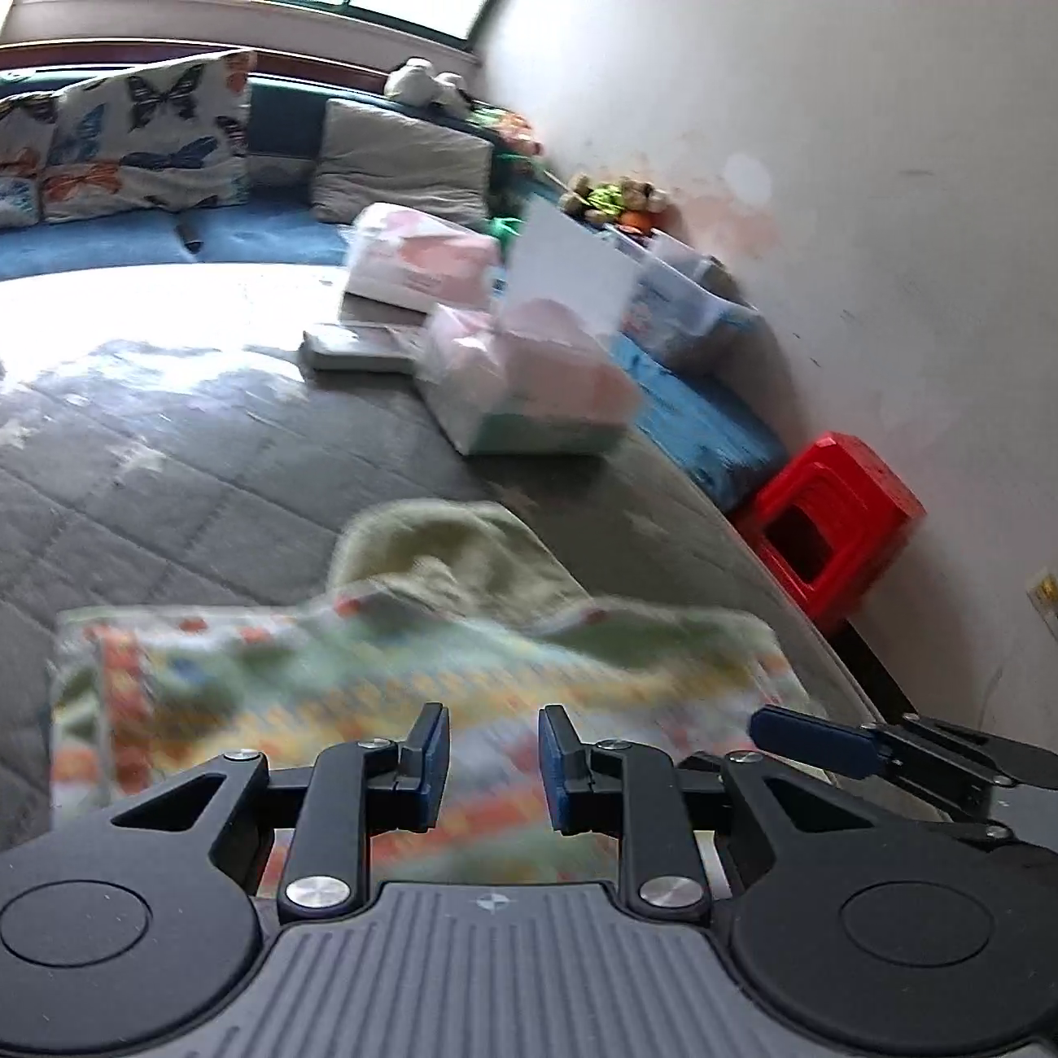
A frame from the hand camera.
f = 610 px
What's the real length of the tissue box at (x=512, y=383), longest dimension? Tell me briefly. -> 12.8 cm.
